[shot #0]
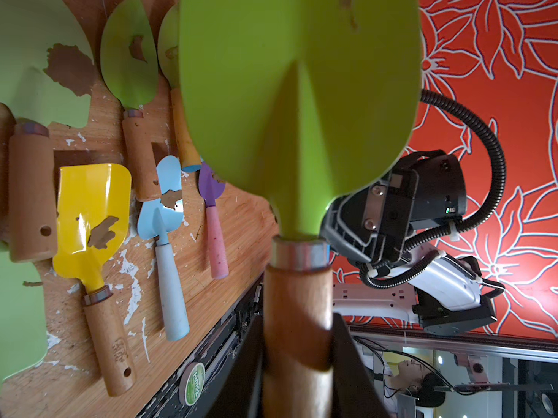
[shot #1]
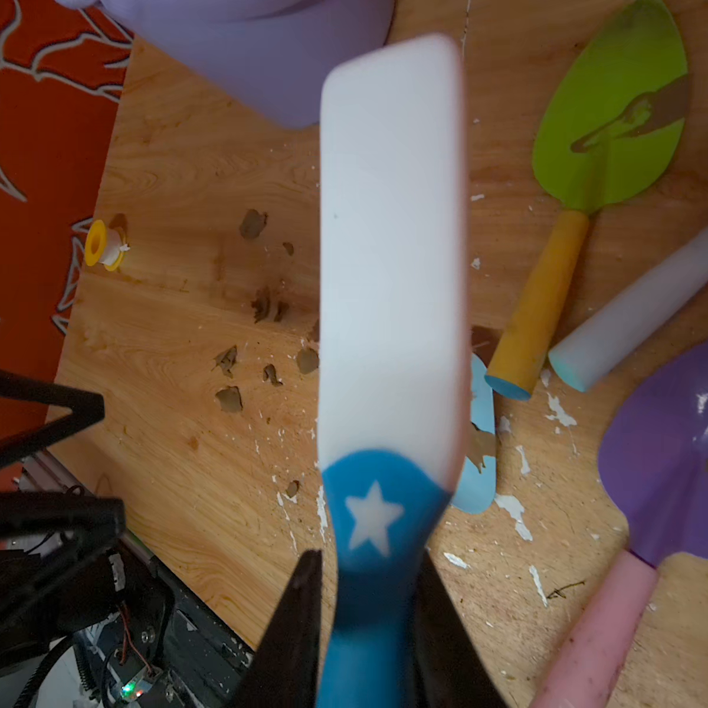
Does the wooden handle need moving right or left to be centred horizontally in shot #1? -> Left.
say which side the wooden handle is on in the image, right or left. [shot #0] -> Left.
